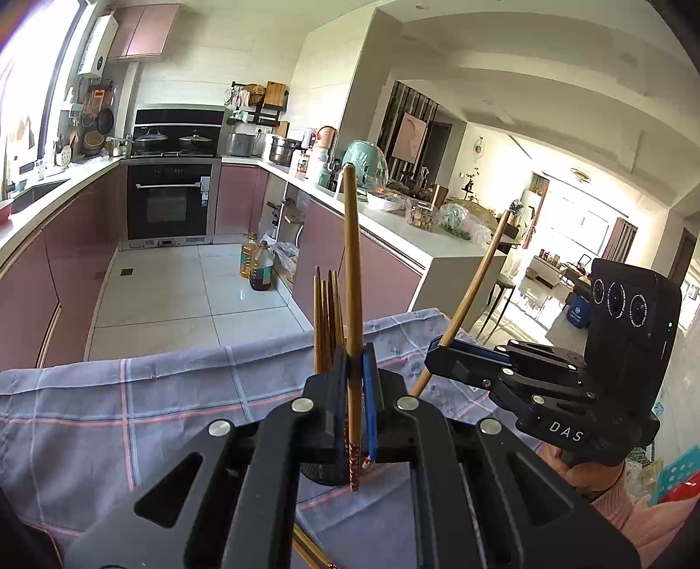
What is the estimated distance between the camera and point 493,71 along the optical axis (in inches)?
64.08

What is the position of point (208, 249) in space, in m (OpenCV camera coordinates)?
(-1.279, -0.296, 2.129)

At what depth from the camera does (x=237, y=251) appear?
2264mm

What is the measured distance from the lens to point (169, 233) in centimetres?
193.1

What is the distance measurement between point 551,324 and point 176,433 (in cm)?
429.9

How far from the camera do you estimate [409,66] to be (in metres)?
2.358

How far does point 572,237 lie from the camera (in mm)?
4234

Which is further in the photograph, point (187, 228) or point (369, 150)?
point (187, 228)

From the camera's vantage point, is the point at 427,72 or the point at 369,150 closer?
the point at 369,150

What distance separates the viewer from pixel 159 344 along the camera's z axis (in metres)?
1.134

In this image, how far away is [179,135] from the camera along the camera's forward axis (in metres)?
1.766

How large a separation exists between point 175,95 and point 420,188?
2698mm

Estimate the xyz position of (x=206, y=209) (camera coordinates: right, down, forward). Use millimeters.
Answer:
(-1269, -639, 2030)

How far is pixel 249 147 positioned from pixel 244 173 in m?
0.283

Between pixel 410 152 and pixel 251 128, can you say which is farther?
pixel 410 152

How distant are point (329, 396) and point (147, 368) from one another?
0.347 m

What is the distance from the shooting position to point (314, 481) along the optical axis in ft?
0.790

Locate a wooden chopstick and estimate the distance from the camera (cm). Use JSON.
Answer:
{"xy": [351, 272], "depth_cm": 11.8}
